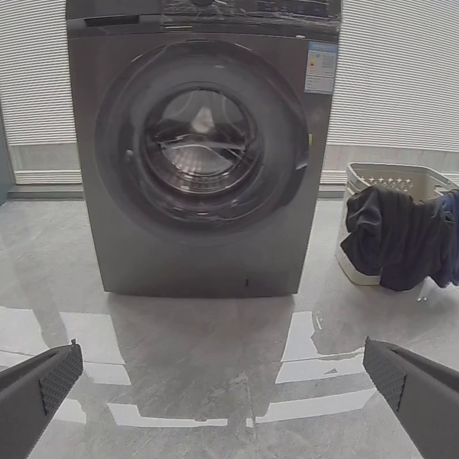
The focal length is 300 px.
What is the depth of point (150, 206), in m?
0.730
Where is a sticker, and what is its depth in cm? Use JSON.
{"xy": [322, 54], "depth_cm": 57.9}
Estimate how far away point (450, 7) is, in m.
1.185
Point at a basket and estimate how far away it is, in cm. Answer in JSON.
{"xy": [422, 183], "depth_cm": 99.1}
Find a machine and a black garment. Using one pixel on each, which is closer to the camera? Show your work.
Machine: at (199, 81), depth ≈ 60.7 cm
Black garment: at (399, 239), depth ≈ 75.6 cm
Compare the depths: 60.7 < 75.6
Answer: machine
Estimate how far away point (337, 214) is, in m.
1.379
